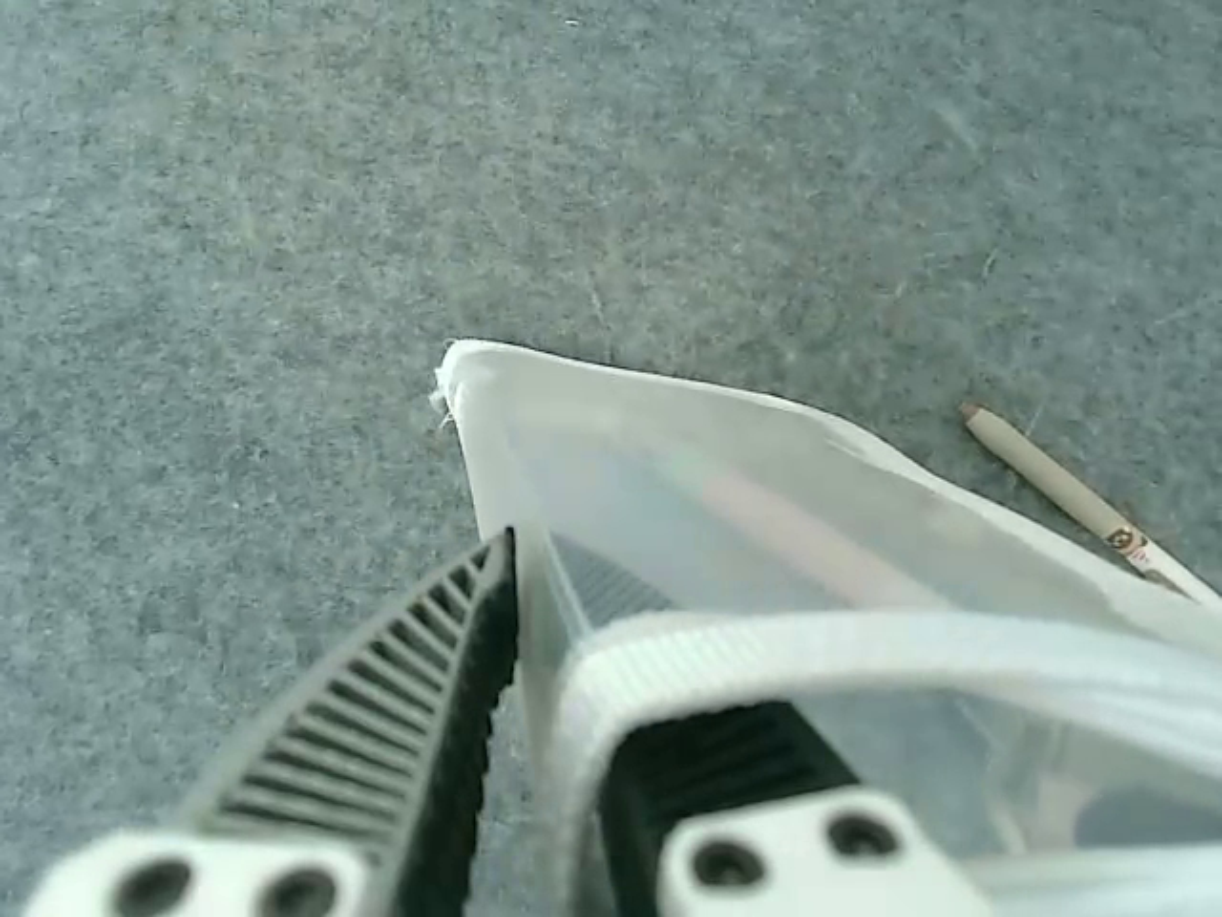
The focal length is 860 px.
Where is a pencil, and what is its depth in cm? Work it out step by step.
Location: (1070, 501)
Opposite edges: (962, 406), (1202, 602)
Apparent span = sqrt((1202 - 962)^2 + (602 - 406)^2) = 310 px
Real span: about 9.9 cm
Distance from the camera = focal length * real span / apparent span = 860 * 9.9 / 310 = 27.5 cm
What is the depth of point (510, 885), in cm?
25.8
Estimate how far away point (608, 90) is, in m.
0.302
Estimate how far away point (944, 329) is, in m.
0.295
